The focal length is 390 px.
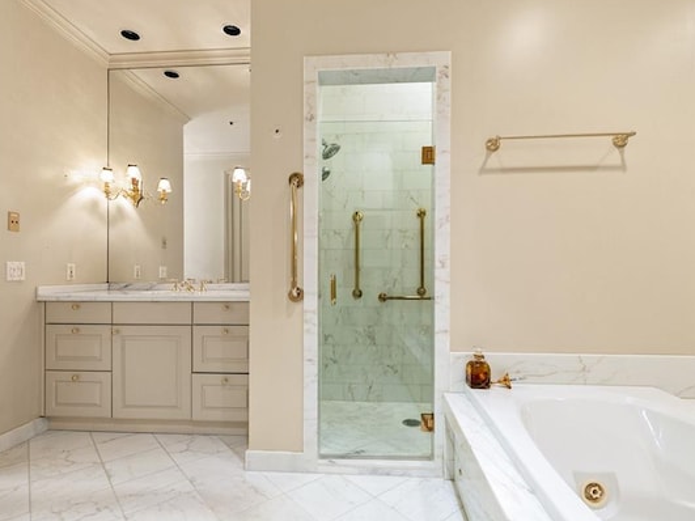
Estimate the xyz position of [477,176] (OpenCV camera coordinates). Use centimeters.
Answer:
(63, -41, 188)

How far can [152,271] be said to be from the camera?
2878 mm

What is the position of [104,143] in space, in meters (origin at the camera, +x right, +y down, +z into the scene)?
(-1.79, -0.86, 2.85)

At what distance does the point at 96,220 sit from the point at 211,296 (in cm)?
120

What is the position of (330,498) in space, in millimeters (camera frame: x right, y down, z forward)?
(-76, 1048, 1730)

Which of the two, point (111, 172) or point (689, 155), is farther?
point (111, 172)

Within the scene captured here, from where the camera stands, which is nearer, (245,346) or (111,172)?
(245,346)

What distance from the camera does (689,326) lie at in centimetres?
183

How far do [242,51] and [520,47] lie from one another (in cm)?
186

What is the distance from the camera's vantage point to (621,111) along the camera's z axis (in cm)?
183

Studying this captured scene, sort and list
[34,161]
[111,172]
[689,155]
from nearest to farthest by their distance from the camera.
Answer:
[689,155]
[34,161]
[111,172]

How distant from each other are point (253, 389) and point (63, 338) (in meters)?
1.37

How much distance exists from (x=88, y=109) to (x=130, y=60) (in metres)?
0.48

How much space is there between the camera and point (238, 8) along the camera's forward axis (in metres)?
2.32

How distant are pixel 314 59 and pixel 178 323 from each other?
1696mm

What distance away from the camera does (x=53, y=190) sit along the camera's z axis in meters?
2.47

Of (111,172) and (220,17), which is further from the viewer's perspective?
(111,172)

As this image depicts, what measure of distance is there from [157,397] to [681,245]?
114 inches

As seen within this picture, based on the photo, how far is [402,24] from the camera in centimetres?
190

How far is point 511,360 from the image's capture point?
1878 mm

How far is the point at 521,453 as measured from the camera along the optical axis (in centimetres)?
120

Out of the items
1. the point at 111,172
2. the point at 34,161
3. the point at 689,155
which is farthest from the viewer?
the point at 111,172

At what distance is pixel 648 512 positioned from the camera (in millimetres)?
1421
